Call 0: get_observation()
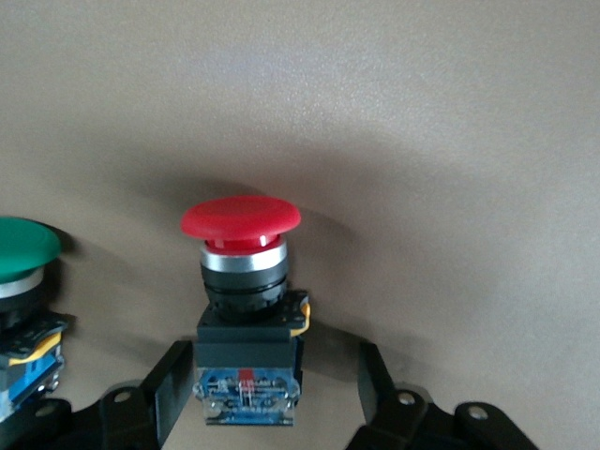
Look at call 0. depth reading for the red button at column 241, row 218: 11 cm.
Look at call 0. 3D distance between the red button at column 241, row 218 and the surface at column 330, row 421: 11 cm.
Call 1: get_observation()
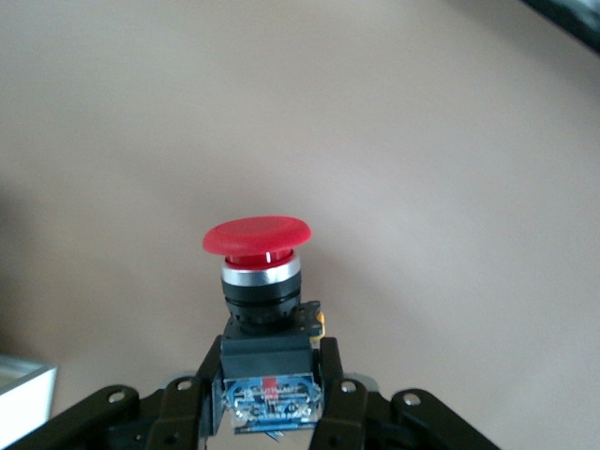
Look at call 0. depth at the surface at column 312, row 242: 14 cm.
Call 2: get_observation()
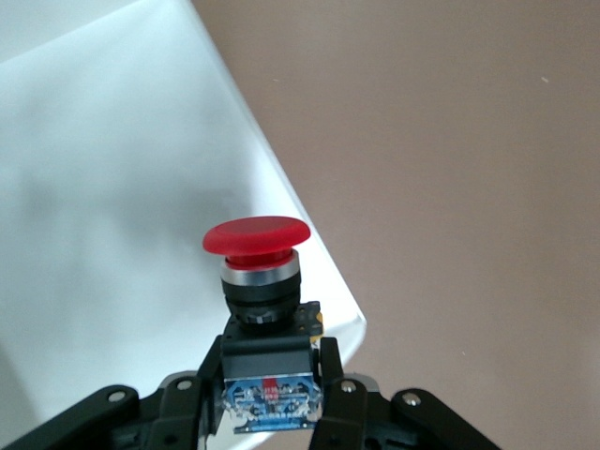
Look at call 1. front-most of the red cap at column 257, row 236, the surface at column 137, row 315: The red cap at column 257, row 236.
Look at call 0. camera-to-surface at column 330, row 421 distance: 16 cm.
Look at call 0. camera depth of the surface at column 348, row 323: 15 cm.
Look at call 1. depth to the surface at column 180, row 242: 39 cm.
